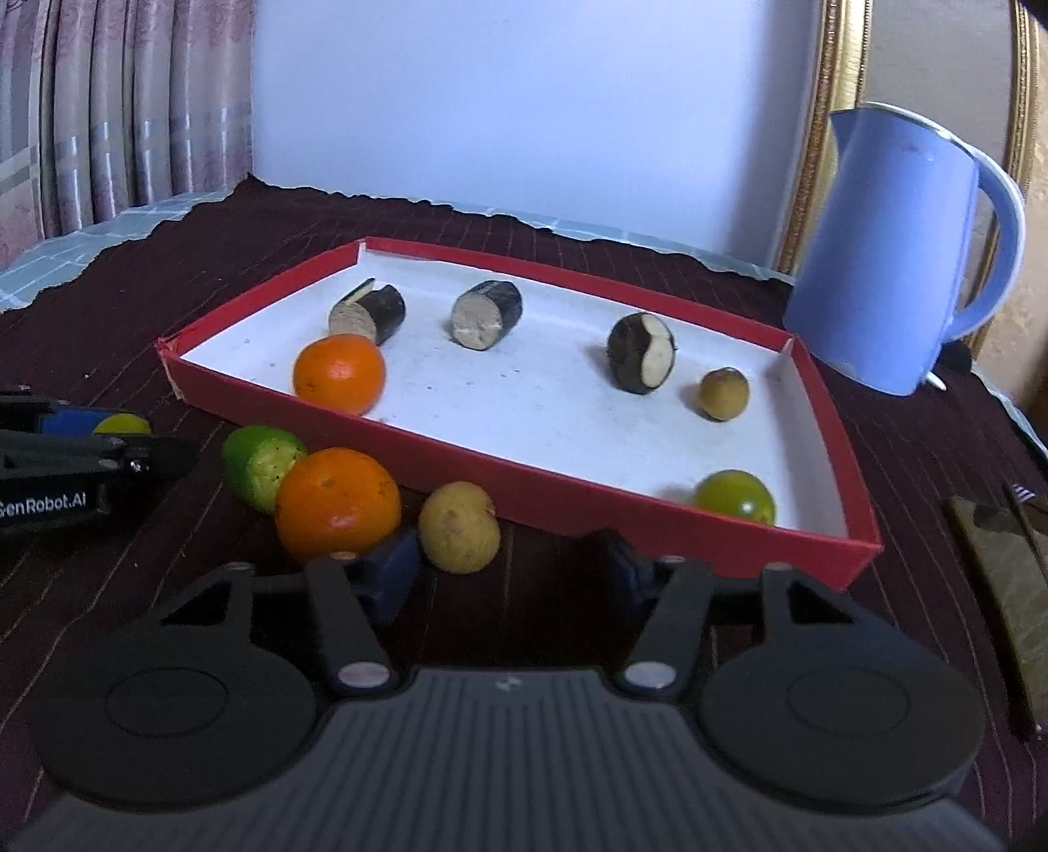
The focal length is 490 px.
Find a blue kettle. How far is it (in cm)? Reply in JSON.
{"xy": [875, 294], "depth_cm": 29.4}
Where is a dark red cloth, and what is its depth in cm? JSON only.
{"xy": [136, 291], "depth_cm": 32.3}
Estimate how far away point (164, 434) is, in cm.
19.3
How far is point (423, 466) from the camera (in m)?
0.166
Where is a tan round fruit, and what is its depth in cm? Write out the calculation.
Pixel: (460, 537)
Opposite edges: (448, 484), (468, 573)
Size in pixels = √((468 - 448)² + (573 - 484)²) = 91 px
Actual size ≈ 2.9 cm
Depth = focal length × actual size / size in pixels = 490 × 2.9 / 91 = 15.6 cm
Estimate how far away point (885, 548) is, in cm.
17.5
